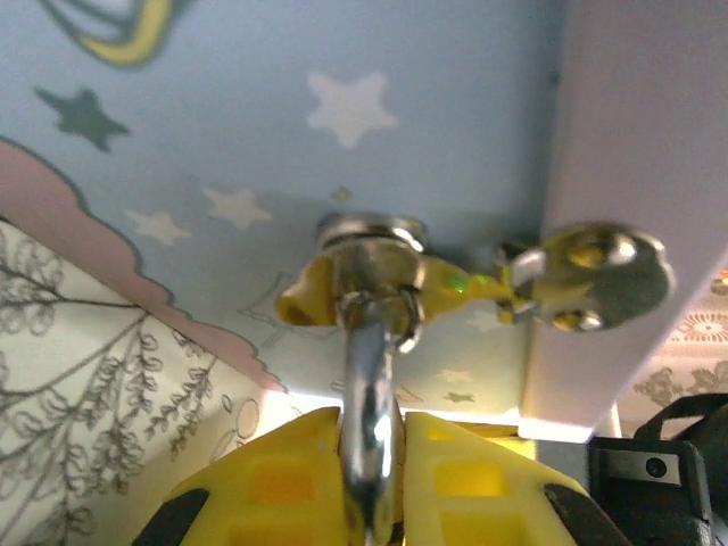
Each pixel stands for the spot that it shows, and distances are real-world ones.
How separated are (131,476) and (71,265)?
3.4 cm

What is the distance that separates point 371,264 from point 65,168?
3.5 centimetres

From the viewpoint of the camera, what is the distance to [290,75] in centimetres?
3.5

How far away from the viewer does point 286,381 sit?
0.339 ft

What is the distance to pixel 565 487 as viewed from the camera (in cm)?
6.2

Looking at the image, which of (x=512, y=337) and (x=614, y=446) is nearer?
(x=512, y=337)

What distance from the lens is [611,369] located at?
0.229ft

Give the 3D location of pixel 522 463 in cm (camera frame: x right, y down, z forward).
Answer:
(2.4, 2.9, 6.8)

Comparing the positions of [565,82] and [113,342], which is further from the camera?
[113,342]

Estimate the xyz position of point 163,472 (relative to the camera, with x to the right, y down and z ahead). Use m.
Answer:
(-0.035, 0.034, 0.076)

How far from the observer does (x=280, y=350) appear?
86 millimetres

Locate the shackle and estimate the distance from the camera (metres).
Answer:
(365,387), 0.055 metres

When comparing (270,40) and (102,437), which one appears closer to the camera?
(270,40)

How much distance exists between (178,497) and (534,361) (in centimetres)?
5.7

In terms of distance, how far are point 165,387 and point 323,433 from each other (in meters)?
0.029

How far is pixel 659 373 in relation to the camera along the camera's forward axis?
50.6cm

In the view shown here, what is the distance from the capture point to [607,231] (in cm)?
4.3

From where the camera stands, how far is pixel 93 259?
0.197 feet
